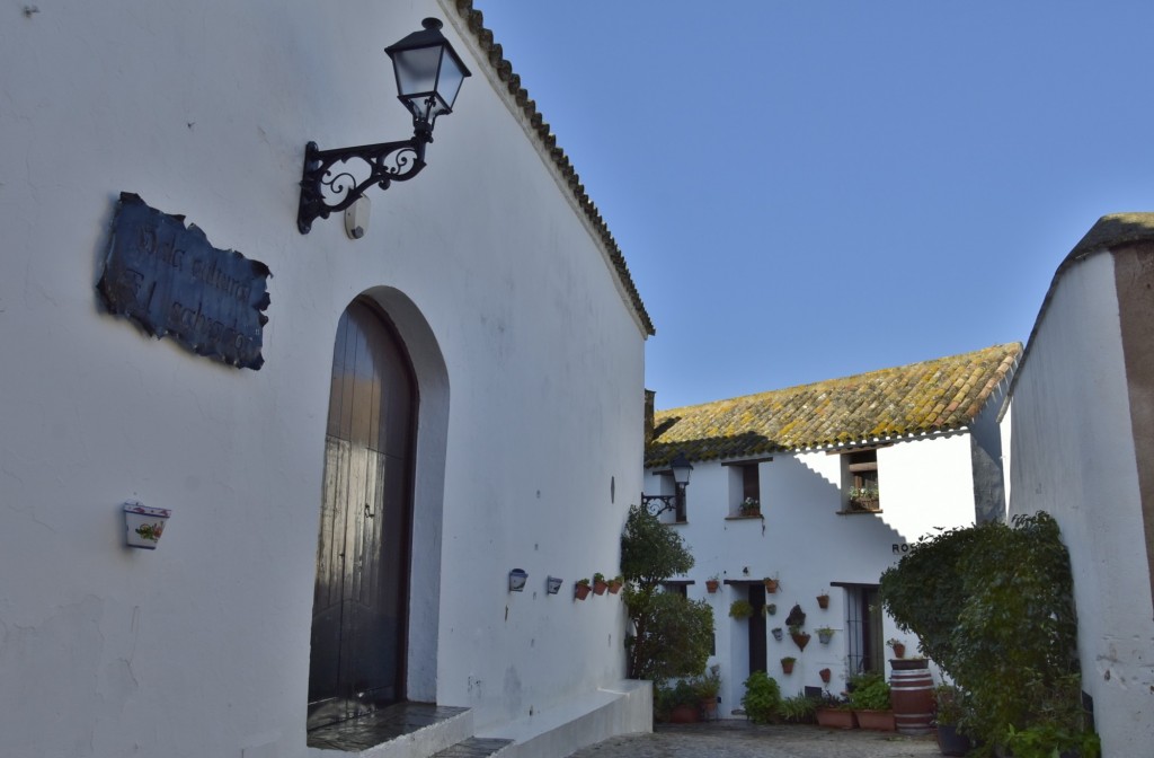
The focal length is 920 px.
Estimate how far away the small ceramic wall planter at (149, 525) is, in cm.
328.7
